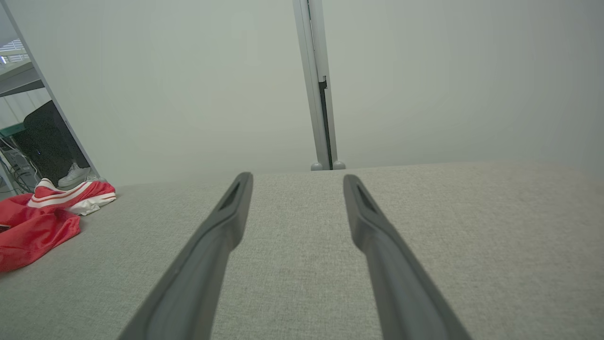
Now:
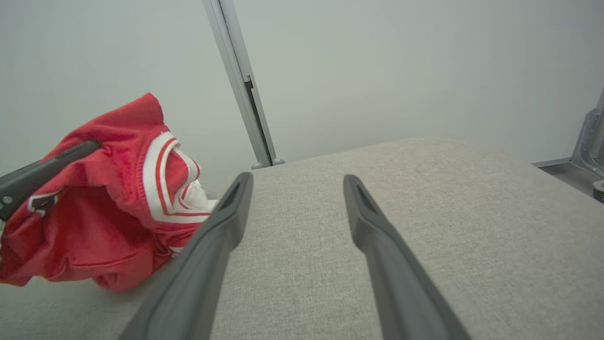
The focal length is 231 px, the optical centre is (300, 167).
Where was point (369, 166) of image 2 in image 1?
[460, 186]
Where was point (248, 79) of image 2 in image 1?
[323, 79]
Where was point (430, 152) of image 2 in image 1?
[533, 180]
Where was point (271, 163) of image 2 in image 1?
[330, 165]
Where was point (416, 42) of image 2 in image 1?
[514, 54]
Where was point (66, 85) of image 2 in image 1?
[157, 70]
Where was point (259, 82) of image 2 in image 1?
[334, 83]
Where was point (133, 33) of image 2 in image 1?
[222, 27]
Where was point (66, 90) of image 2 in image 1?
[156, 75]
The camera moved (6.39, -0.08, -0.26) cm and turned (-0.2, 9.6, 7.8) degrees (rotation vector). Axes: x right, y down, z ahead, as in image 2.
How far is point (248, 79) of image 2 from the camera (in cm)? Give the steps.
In image 1: (323, 79)
Lens distortion: small
Corrected for the turn = (323, 79) rotated by (0.2, -9.6, -7.8) degrees = (272, 78)
Shift in x = 272 − 248 = 24 px
Pixels from centre = 272 − 300 = -28 px
Depth = (focal length × move right − pixels from centre × move ahead) ÷ shift = (231 × 6.39 − (-28) × (-0.26)) ÷ 24 = (1476.09 − 7.28) ÷ 24 = 1468.81 ÷ 24 = 61.2 cm
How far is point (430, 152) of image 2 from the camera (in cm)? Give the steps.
In image 1: (533, 180)
Lens distortion: too large to triangulate
Depth ≈ 35.8 cm
